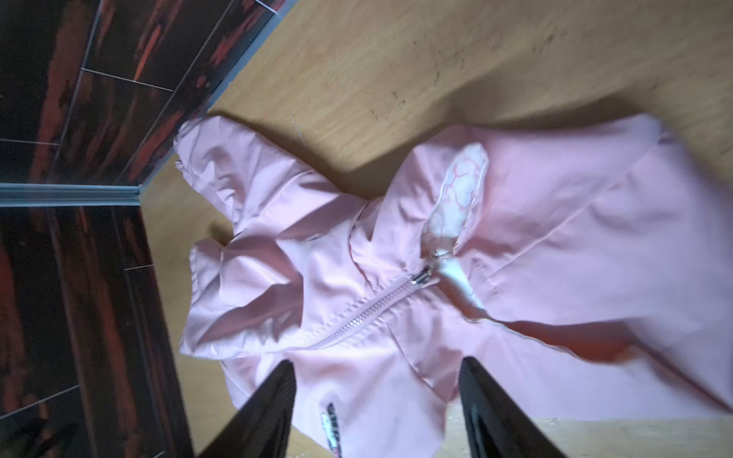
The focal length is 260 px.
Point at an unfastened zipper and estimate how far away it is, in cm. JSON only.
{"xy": [421, 279], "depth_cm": 21.7}
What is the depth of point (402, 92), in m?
0.269
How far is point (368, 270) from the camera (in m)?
0.223
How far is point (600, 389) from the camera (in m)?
0.178
